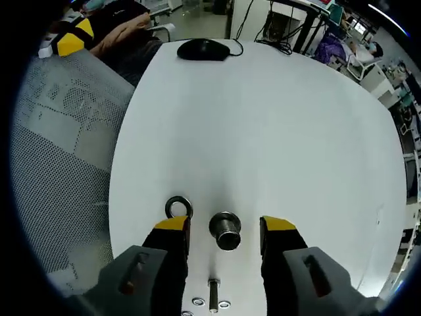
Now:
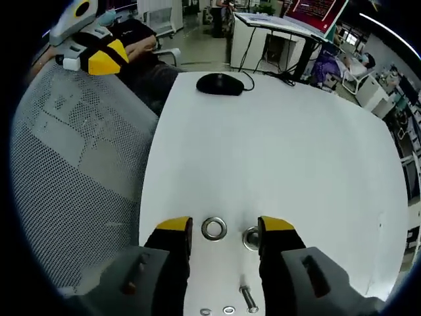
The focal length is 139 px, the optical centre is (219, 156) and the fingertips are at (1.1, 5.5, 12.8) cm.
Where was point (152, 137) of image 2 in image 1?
[126, 108]
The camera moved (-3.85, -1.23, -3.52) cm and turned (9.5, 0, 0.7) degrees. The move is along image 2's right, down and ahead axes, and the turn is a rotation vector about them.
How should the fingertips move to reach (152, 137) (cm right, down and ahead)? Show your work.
In image 1: (126, 108)
Lens distortion: too large to triangulate
Depth by eye ≈ 26.6 cm
Right of the camera ≈ -14.2 cm
Down from the camera ≈ -4.2 cm
From the fingertips = (right, down, depth) - fingertips = (-14.2, -4.2, 26.6) - (1.1, 5.5, 12.8) = (-15.3, -9.7, 13.8) cm
Between the fingers? no
